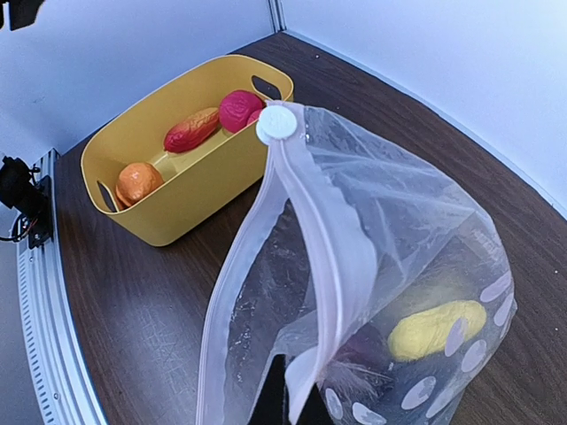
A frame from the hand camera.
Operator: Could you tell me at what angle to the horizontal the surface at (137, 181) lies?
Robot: 15 deg.
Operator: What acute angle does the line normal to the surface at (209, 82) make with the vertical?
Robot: 79 deg.
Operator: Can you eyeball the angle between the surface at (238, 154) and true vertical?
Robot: 5 deg.
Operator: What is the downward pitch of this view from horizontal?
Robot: 56 deg.
